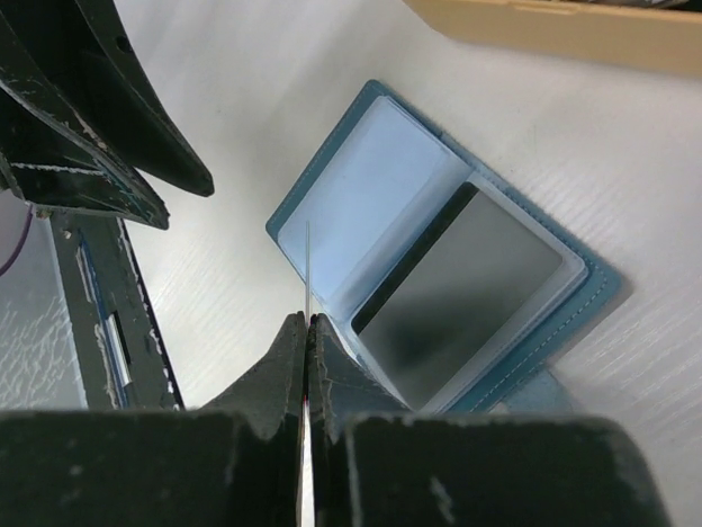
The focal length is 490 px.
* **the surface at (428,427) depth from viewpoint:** 0.034 metres
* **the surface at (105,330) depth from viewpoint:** 0.404 metres
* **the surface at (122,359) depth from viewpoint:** 0.381 metres
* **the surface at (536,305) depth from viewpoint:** 0.185 metres
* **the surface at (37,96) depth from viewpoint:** 0.193 metres
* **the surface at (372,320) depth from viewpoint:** 0.228 metres
